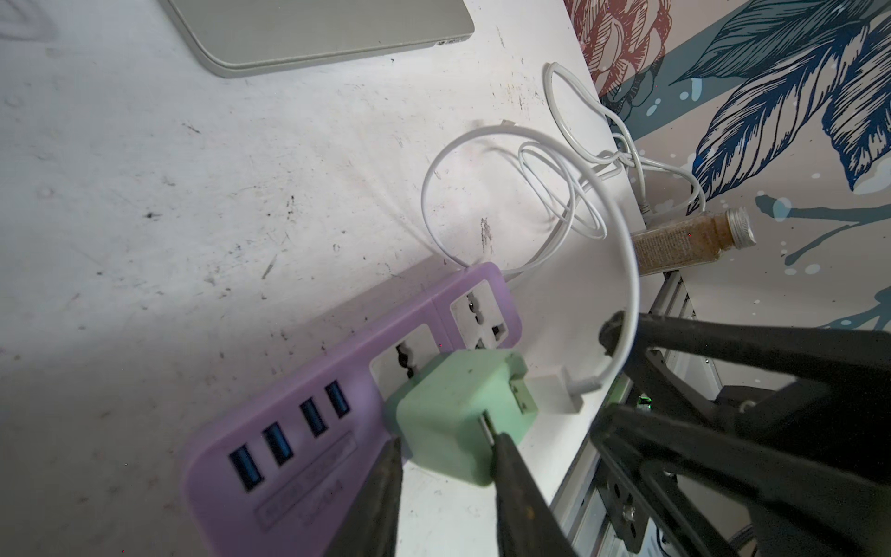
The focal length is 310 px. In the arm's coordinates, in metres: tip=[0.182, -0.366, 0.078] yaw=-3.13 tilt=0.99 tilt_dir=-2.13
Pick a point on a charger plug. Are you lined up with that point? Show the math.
Charger plug: pixel (468, 384)
Where the gripper would land if it went straight down: (443, 449)
Error right in the image ≈ 0.010 m
Error up in the image ≈ 0.018 m
Image right, in the arm's axes = (cos(yaw), sin(yaw)) = (cos(-3.13), sin(-3.13)) = (-1.000, -0.012)
Image up, in the arm's axes = (-sin(yaw), cos(yaw)) = (0.012, -1.000)
Move = error right × image right + error up × image up = 0.010 × (-1.000, -0.012) + 0.018 × (0.012, -1.000) = (-0.010, -0.018) m
New position = tip + move = (0.182, -0.366) + (-0.010, -0.018) = (0.172, -0.384) m
Length of the move = √((-0.010)² + (-0.018)²) = 0.021 m
Lined up (within 0.02 m)? 0.021 ≥ 0.02, so no
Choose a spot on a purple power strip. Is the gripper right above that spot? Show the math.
Purple power strip: pixel (264, 507)
Where the gripper would land if it went straight down: (443, 449)
Error right in the image ≈ -0.039 m
Error up in the image ≈ -0.016 m
Image right, in the arm's axes = (cos(yaw), sin(yaw)) = (cos(-3.13), sin(-3.13)) = (-1.000, -0.012)
Image up, in the arm's axes = (-sin(yaw), cos(yaw)) = (0.012, -1.000)
Move = error right × image right + error up × image up = -0.039 × (-1.000, -0.012) + (-0.016) × (0.012, -1.000) = (0.039, 0.016) m
New position = tip + move = (0.182, -0.366) + (0.039, 0.016) = (0.221, -0.350) m
Length of the move = √(0.039² + 0.016²) = 0.042 m
Lined up (within 0.02 m)? 0.042 ≥ 0.02, so no
